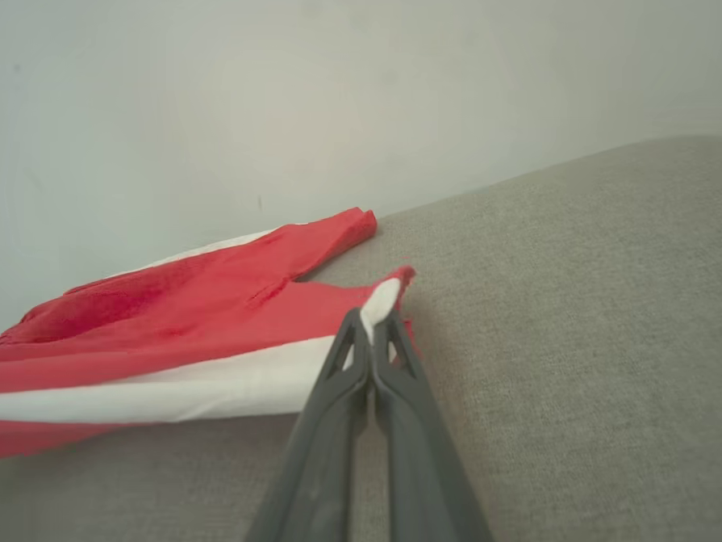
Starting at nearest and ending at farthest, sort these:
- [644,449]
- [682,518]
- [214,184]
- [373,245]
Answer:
[682,518] → [644,449] → [373,245] → [214,184]

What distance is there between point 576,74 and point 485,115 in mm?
101

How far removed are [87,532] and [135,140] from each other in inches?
17.61

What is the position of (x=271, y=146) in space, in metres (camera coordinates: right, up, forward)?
(-0.106, 0.149, 0.495)

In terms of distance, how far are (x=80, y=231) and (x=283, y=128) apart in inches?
13.45

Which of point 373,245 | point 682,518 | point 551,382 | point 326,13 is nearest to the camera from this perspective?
point 682,518

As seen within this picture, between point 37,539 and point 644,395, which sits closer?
point 644,395

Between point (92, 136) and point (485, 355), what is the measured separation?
0.544 metres

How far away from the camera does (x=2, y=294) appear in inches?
25.91

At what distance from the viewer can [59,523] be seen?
210 millimetres

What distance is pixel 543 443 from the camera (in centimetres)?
15.9

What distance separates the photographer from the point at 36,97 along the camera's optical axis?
0.497 meters

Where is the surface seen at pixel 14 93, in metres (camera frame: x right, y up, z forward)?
(-0.415, 0.212, 0.497)

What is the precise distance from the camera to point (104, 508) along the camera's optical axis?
20.8 cm

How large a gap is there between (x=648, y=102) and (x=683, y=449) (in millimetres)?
427

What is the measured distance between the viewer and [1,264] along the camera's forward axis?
0.627 meters

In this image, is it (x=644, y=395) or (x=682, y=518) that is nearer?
(x=682, y=518)

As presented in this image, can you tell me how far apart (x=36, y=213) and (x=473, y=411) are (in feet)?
2.164

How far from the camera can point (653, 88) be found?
1.363 ft

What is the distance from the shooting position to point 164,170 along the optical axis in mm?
525

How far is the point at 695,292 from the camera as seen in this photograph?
194mm

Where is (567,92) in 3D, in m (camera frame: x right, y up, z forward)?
(0.226, 0.196, 0.429)

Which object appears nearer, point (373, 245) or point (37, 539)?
point (37, 539)
